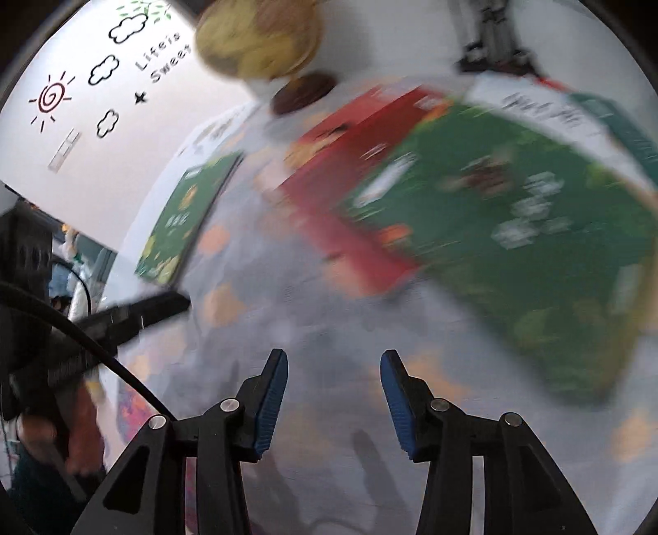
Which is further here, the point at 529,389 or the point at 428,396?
the point at 529,389

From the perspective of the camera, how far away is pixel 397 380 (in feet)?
0.298

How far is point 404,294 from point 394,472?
12.1 centimetres

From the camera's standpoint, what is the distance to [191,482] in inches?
7.05

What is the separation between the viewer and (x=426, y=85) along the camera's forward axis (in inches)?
9.91

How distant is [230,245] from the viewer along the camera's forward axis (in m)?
0.265

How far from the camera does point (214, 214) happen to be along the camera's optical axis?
1.009 ft

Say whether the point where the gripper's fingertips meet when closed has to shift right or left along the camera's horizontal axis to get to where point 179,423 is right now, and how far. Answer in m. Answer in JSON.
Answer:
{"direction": "left", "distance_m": 0.054}

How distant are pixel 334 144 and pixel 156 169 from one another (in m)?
1.524

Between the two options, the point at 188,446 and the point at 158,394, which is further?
the point at 158,394

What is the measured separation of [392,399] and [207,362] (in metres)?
0.196

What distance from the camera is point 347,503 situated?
0.419 ft

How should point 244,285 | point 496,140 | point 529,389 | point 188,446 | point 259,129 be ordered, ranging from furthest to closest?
point 259,129, point 244,285, point 496,140, point 529,389, point 188,446

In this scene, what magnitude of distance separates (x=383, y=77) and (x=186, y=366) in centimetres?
49.0

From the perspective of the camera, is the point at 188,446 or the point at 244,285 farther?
the point at 244,285

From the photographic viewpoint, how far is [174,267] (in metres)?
0.290

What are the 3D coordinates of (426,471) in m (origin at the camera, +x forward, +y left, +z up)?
(0.119, -0.060, -0.115)

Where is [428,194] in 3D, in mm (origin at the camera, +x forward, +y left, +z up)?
(166, -70, 67)

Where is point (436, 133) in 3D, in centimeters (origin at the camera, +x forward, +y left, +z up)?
(17.6, -9.1, 13.2)

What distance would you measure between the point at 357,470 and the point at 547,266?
177mm

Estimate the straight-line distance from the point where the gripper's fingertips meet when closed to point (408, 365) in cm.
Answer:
5.4

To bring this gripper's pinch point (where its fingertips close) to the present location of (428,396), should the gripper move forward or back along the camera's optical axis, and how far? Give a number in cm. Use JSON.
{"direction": "back", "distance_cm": 4.8}

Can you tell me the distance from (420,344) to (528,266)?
3.36 inches

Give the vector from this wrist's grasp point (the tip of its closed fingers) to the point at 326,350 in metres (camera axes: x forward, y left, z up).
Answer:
(0.048, 0.004, -0.008)

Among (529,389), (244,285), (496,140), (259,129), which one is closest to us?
(529,389)

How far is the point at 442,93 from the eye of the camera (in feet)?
0.702

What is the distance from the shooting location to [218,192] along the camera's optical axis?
323 millimetres
